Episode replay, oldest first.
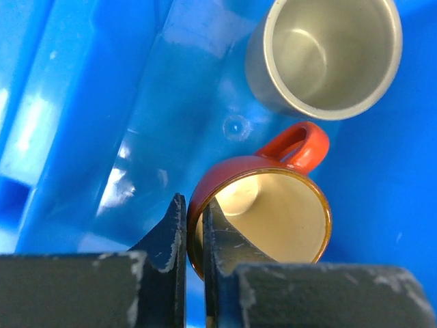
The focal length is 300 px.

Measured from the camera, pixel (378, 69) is 151 millimeters away.
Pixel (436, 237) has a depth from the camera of 117 millimeters.
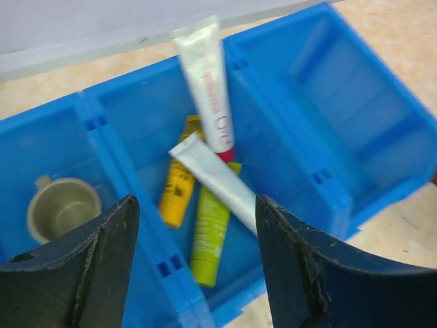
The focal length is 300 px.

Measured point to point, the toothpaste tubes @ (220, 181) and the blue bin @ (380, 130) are 204 millimeters apart.
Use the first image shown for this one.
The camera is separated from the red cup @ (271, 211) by 153 millimeters.
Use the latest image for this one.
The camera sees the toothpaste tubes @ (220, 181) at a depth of 322 millimeters.
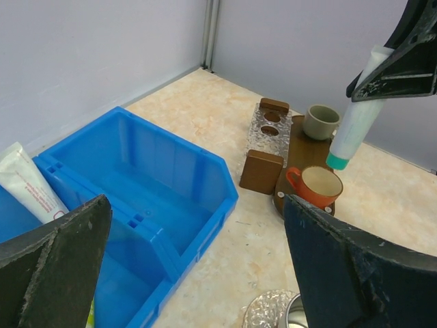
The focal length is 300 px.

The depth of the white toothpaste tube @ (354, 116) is 374 millimeters.
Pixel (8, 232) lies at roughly 369 millimeters from the camera.
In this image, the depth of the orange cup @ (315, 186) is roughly 451 millimeters.
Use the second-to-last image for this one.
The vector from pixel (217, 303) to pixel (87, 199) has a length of 170 millimeters.
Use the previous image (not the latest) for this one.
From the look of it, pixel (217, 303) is 280 millimeters from the camera.
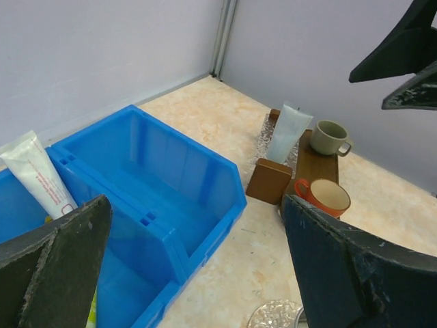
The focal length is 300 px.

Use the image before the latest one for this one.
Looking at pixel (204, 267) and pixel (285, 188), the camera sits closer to pixel (204, 267).
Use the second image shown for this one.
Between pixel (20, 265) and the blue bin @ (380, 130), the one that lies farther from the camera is the blue bin @ (380, 130).
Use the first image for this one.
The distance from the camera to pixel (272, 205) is 153 millimeters.
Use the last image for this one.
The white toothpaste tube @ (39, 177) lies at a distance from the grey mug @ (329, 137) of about 507 millimeters.
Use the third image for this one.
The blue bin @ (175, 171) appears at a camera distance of 471 millimeters.
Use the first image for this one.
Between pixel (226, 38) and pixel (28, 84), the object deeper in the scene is pixel (226, 38).
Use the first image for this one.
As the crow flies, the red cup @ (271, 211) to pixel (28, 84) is 121 millimeters.
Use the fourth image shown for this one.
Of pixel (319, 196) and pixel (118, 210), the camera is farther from pixel (319, 196).
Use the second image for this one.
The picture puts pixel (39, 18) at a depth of 359 millimeters.
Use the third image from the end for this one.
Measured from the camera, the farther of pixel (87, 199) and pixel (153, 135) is pixel (153, 135).
